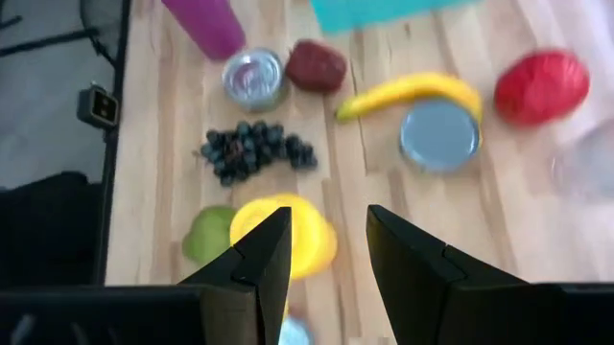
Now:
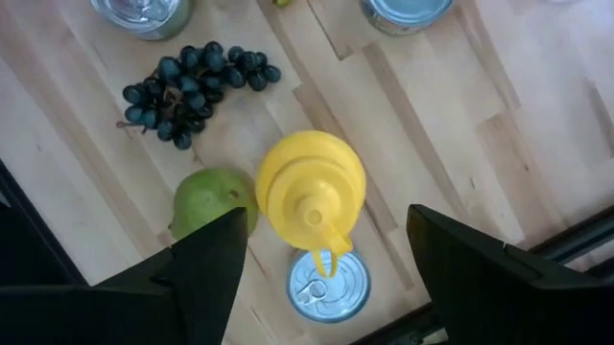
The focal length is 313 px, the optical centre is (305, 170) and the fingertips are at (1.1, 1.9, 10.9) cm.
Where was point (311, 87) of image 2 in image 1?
[336, 185]
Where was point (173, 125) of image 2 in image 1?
[226, 166]
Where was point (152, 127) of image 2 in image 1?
[212, 162]
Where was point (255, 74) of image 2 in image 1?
[297, 156]
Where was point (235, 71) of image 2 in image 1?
[284, 147]
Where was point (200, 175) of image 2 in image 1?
[224, 209]
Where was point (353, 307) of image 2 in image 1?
out of view
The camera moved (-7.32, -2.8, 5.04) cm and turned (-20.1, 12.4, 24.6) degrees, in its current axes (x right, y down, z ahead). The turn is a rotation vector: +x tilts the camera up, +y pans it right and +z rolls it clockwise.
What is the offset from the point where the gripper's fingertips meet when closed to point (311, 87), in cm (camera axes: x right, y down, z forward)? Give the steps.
In image 1: (336, 185)
Lens distortion: small
With the camera's turn undone = (336, 185) rotated by (20.1, -12.4, -24.6) degrees = (248, 75)
Disparity in x = 248 - 311 = -63 px
Pixels from centre = 248 - 305 = -57 px
Depth = (focal length * move right - pixels from centre * move ahead) / disparity = (313 * (-7.32) - (-57) * 5.04) / (-63) = (-2291.16 - (-287.28)) / (-63) = -2003.88 / (-63) = 31.8 cm
Right of the camera = (x - centre x) * depth / focal length = (311 - 305) * 31.8 / 313 = 0.6 cm
Down from the camera = (y - centre y) * depth / focal length = (87 - 170) * 31.8 / 313 = -8.4 cm
From the fingertips = (right, down, depth) - fingertips = (0.6, -8.4, 31.8) - (1.1, 1.9, 10.9) = (-0.5, -10.3, 20.9) cm
Is that point where the fingertips would close? no
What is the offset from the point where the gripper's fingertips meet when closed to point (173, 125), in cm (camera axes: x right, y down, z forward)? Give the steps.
In image 1: (226, 166)
Lens distortion: small
With the camera's turn undone = (226, 166) rotated by (20.1, -12.4, -24.6) degrees = (125, 104)
Disparity in x = 125 - 173 = -48 px
Pixels from centre = 125 - 305 = -180 px
Depth = (focal length * move right - pixels from centre * move ahead) / disparity = (313 * (-7.32) - (-180) * 5.04) / (-48) = (-2291.16 - (-907.2)) / (-48) = -1383.96 / (-48) = 28.8 cm
Right of the camera ≈ -12.3 cm
Down from the camera ≈ -4.2 cm
From the fingertips = (right, down, depth) - fingertips = (-12.3, -4.2, 28.8) - (1.1, 1.9, 10.9) = (-13.4, -6.1, 17.9) cm
Is that point where the fingertips would close? no
